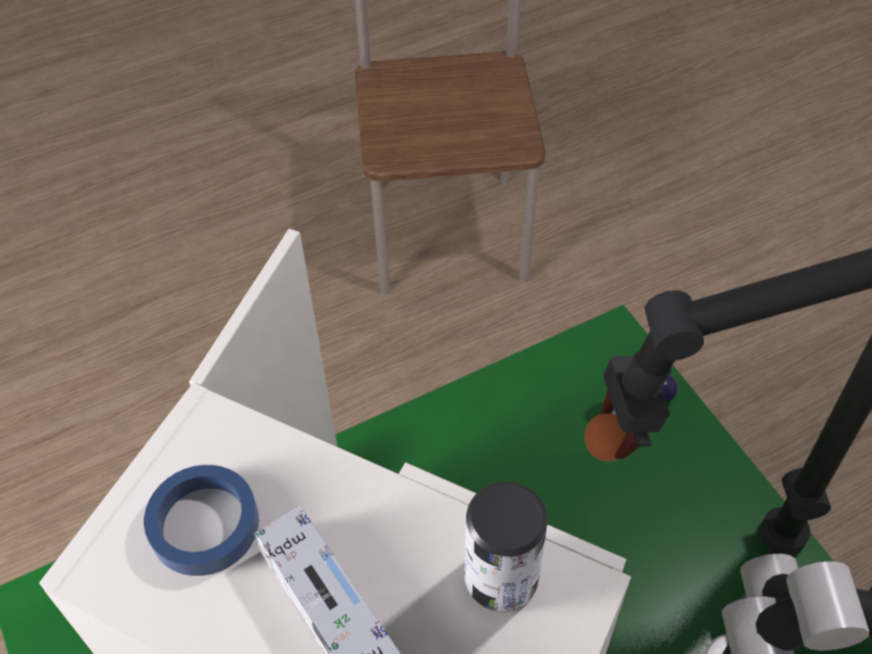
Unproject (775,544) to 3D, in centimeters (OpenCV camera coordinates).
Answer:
(54.6, 35.0, 168.1)

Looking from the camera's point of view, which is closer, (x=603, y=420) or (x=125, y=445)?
(x=603, y=420)

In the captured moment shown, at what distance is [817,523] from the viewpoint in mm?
2403

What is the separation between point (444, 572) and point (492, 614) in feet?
0.19

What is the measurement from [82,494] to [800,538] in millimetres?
1632

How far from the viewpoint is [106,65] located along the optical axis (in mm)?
3421

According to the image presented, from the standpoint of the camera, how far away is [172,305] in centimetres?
281.3

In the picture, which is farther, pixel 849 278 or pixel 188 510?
pixel 849 278

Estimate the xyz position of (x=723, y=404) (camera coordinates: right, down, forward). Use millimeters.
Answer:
(716, 193, 2601)

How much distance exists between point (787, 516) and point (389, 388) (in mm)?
1218

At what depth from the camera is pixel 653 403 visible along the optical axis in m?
1.31

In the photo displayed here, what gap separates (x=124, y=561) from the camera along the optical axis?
950mm

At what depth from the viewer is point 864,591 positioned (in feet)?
4.99

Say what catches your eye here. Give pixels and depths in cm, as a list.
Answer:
- can [504,545]: 82.3 cm

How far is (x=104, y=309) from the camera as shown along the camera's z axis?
110.59 inches

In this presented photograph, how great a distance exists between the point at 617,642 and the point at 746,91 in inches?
86.79

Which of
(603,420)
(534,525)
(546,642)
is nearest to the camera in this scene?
(534,525)

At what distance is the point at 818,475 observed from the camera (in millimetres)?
1518
